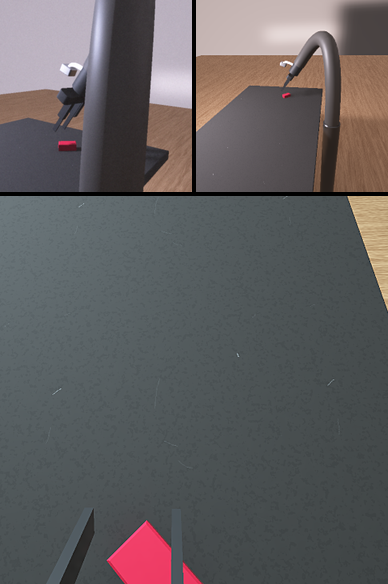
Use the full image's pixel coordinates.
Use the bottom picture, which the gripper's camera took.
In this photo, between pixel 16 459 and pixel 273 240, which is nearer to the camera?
pixel 16 459

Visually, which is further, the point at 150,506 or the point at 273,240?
the point at 273,240

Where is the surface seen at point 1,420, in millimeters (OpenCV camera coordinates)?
(-140, 23, 235)

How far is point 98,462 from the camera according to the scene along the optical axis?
0.225m

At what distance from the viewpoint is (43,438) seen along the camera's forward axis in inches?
9.07

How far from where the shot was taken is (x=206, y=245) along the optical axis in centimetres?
31.0

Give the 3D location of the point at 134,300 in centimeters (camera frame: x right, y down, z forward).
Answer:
(-5.1, -7.6, 28.2)

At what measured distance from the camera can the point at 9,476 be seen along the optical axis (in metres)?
0.219

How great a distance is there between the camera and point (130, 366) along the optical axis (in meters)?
0.256

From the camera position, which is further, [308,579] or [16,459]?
[16,459]

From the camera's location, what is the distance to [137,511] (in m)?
0.213

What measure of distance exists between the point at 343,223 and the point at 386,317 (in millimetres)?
109

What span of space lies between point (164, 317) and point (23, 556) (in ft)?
0.647

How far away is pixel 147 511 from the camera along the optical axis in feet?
0.700

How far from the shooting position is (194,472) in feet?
0.736

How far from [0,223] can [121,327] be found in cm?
17.8

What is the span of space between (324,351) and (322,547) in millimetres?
140
